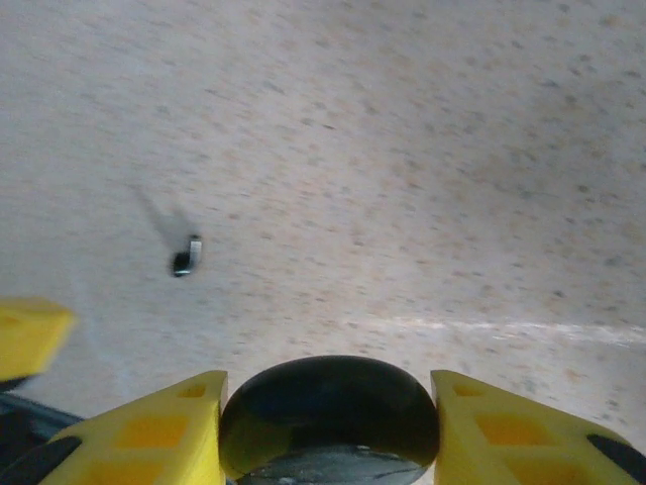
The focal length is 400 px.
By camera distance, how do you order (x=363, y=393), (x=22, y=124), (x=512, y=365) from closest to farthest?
1. (x=363, y=393)
2. (x=512, y=365)
3. (x=22, y=124)

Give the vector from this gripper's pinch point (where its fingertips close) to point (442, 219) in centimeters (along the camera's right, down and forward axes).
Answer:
(4.8, -4.6, 7.1)

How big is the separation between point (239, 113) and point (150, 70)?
0.223 ft

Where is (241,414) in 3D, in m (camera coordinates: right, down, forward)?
(-0.016, 0.033, 0.077)

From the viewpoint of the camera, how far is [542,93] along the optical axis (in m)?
0.134

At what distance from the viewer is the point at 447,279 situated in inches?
6.69

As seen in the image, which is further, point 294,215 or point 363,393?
point 294,215

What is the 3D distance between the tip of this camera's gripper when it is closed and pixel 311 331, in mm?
125

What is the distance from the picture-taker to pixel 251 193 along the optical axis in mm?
210

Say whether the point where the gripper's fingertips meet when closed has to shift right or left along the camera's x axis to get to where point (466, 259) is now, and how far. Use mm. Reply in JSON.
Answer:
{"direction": "right", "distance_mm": 58}

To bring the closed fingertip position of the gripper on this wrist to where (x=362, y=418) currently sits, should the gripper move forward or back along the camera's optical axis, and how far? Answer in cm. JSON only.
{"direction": "back", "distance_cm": 2.0}

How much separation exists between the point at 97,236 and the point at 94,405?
0.636ft

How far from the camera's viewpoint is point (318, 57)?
17.1 cm

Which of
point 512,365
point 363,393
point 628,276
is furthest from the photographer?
point 512,365

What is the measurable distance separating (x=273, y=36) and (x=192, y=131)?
0.236ft

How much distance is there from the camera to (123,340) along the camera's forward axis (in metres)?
0.320

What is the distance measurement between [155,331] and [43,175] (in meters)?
0.156

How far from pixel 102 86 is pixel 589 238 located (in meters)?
0.275

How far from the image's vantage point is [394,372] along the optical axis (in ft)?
0.269

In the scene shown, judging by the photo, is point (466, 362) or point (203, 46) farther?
point (203, 46)

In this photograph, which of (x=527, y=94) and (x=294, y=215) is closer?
(x=527, y=94)

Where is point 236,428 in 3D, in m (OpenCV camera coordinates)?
(-0.017, 0.036, 0.077)

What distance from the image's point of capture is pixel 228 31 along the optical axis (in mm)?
189

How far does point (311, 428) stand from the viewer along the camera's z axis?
7.3 cm

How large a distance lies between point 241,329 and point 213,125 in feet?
0.398

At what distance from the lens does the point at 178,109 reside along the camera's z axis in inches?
8.65

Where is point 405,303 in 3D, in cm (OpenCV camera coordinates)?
(3.7, 2.6, 18.4)
